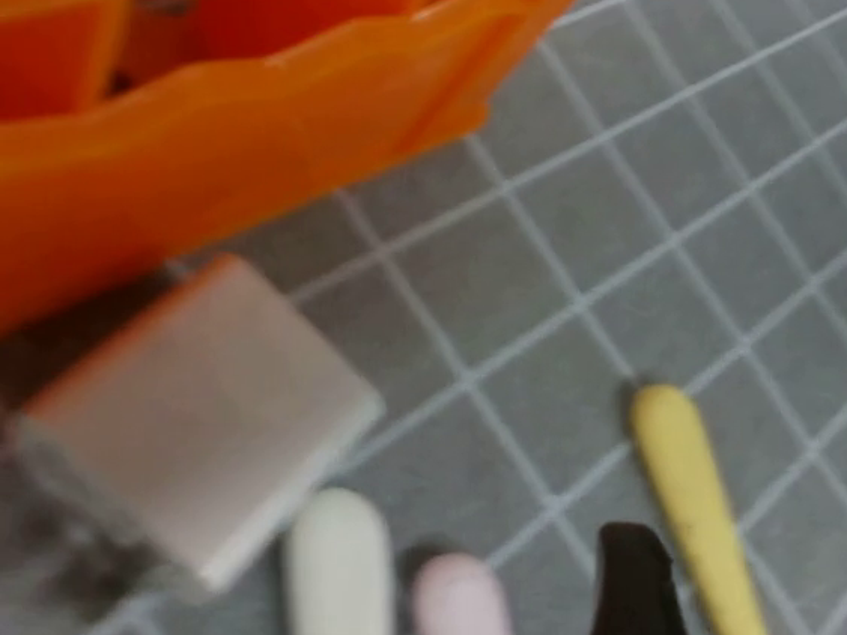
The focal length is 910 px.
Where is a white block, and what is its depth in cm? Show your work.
Pixel: (197, 419)
Endpoints: (100, 526), (299, 313)
Apparent span = √((299 − 100)² + (526 − 313)²) = 291 px
True span ≈ 5.7 cm
Distance = focal length × true span ÷ apparent span = 910 × 5.7 ÷ 291 = 17.8 cm
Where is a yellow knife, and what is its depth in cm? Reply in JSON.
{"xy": [700, 503], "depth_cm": 27.8}
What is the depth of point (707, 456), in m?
0.286
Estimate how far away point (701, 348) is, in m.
0.309
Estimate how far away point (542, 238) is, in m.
0.294
